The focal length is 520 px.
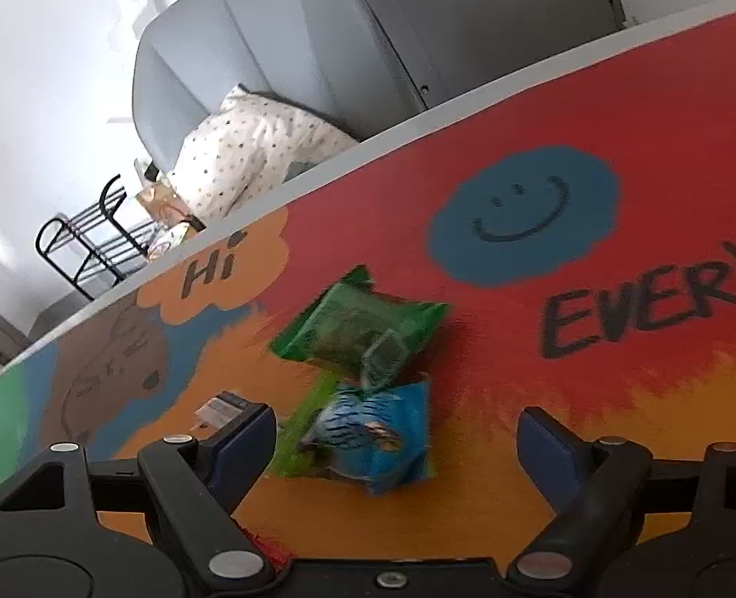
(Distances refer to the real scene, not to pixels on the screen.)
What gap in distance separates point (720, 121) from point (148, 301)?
399 mm

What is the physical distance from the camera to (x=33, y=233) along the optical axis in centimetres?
223.4

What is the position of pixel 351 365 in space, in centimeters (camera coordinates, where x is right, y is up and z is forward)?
(-0.6, -2.4, 19.4)

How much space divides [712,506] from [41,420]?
17.85 inches

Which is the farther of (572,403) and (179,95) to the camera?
(179,95)

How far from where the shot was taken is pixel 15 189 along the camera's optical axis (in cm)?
203.8

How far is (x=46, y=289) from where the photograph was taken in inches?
98.96

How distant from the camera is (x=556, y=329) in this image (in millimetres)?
187

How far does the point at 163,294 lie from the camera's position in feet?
1.241

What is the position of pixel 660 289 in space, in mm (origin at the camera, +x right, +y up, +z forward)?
(107, 3, 172)

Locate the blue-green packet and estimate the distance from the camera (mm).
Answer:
(370, 441), 168 mm

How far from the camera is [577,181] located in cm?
23.0

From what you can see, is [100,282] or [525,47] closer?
[525,47]

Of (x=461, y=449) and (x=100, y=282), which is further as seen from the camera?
(x=100, y=282)

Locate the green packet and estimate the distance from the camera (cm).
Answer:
[356, 322], 20.2 cm

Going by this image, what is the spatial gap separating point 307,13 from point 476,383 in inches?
30.21

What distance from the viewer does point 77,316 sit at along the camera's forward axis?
46.4 cm

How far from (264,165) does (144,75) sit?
0.297 meters

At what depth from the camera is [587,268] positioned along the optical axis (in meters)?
0.196
